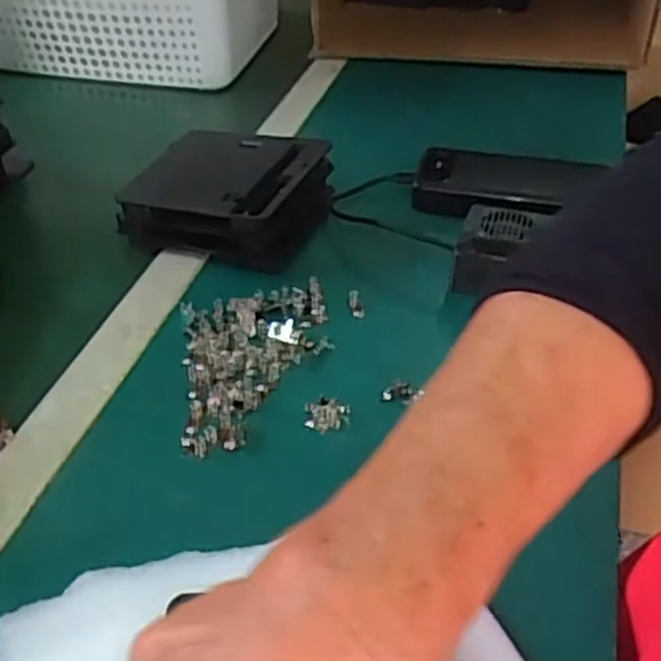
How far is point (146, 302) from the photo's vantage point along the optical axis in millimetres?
550

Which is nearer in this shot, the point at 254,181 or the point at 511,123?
the point at 254,181

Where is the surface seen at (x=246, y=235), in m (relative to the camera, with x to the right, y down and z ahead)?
(-0.059, -0.066, 0.551)

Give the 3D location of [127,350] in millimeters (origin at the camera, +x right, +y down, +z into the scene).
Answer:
(-132, 14, 502)

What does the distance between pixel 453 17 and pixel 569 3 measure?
0.177 m

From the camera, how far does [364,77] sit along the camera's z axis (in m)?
0.890

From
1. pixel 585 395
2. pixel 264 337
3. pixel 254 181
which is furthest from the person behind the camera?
pixel 254 181

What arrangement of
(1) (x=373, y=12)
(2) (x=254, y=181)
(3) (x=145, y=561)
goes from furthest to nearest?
1. (1) (x=373, y=12)
2. (2) (x=254, y=181)
3. (3) (x=145, y=561)

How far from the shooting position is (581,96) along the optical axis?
87.9cm

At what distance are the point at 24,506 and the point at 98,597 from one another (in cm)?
8.4

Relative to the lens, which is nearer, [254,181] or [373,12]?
[254,181]

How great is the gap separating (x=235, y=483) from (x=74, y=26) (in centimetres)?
60.9

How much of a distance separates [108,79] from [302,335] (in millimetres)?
504

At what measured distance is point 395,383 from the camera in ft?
1.571

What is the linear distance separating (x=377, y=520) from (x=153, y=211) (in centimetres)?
40.7

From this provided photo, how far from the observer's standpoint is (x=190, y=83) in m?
0.864

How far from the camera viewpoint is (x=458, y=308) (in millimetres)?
548

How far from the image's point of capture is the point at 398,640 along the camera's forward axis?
0.194 metres

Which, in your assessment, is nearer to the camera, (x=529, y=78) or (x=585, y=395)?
(x=585, y=395)

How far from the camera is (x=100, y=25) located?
0.826 meters

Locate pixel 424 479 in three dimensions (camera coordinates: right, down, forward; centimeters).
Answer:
(2.7, 4.3, 21.9)

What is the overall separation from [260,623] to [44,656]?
177 millimetres

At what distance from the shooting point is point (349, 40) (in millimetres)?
1051
